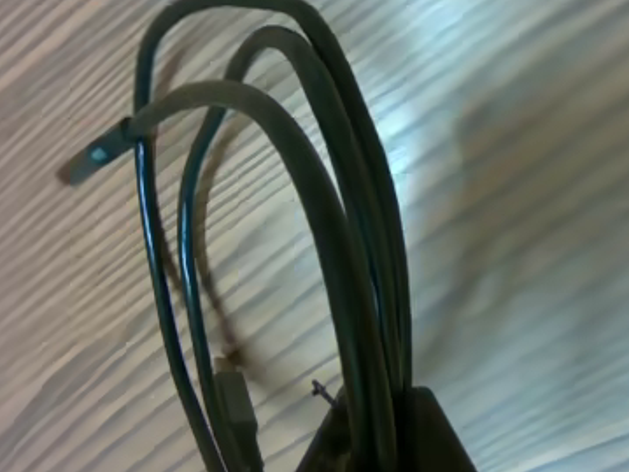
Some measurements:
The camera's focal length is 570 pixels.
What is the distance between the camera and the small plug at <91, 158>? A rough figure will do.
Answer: Estimated at 21 centimetres.
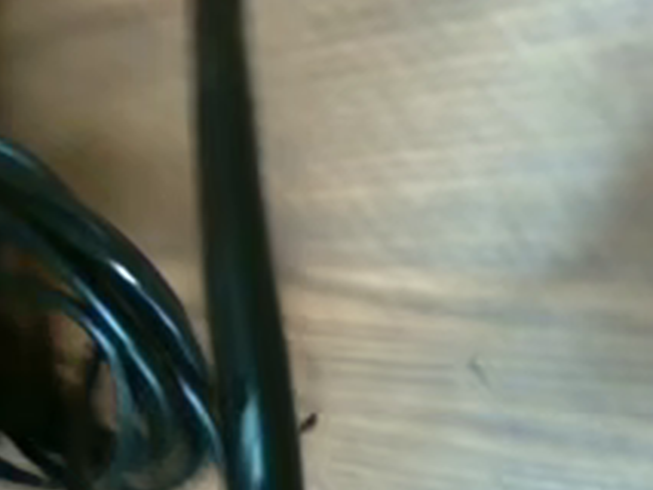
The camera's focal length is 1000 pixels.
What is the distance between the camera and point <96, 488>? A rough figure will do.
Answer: Estimated at 30 centimetres.
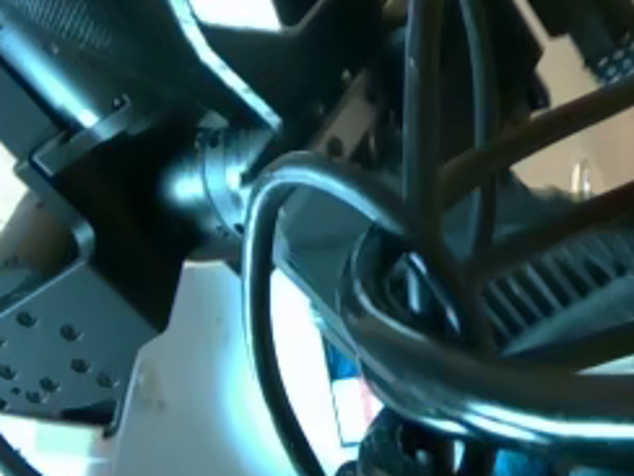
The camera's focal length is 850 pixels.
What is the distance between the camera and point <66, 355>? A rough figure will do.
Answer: Estimated at 28 centimetres.
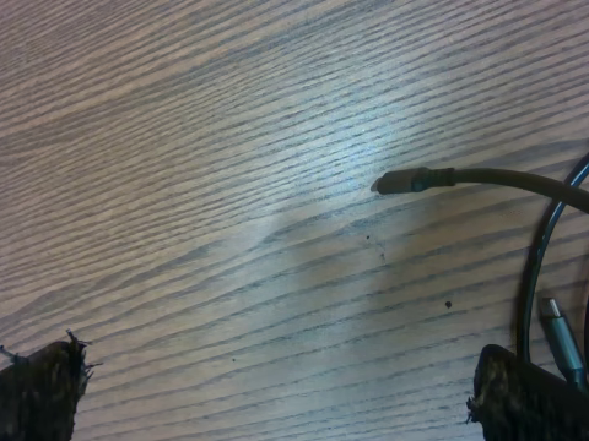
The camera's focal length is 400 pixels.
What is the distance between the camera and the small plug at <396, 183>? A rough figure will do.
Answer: Estimated at 18 centimetres.
